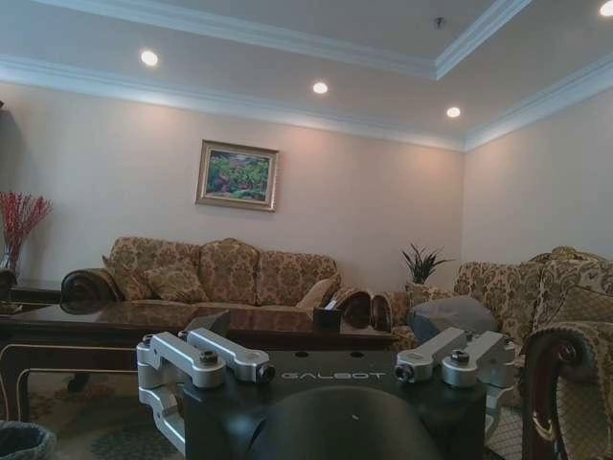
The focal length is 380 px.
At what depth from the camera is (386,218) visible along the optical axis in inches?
158.25

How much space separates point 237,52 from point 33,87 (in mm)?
1976

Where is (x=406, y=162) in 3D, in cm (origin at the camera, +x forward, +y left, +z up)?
(414.2, -116.9, 78.3)

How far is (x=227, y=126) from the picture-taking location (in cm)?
374.6

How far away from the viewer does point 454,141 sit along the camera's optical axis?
4.292 meters

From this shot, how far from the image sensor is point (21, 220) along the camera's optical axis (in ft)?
10.348

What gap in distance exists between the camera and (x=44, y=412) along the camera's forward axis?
177.9 centimetres

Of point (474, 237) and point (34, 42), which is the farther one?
point (474, 237)

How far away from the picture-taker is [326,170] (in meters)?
3.928

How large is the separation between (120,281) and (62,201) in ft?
4.064

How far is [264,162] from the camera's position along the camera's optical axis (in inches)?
148.88

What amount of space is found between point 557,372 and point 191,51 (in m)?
3.188

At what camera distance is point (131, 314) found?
5.908 ft

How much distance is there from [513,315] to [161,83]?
11.656 ft

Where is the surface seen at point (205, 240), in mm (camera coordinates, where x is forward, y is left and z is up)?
(3603, 920, -68)

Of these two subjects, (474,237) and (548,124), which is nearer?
(548,124)

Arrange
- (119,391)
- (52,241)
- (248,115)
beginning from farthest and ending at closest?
(248,115)
(52,241)
(119,391)

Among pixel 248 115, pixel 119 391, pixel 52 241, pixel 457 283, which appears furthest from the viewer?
pixel 248 115

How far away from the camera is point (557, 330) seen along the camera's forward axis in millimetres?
1354

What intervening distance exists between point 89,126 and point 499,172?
3.999 metres

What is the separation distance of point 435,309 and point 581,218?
1.508 m

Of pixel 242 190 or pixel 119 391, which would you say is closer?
pixel 119 391

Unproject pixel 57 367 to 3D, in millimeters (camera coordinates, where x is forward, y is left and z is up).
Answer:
(1395, 914, -506)
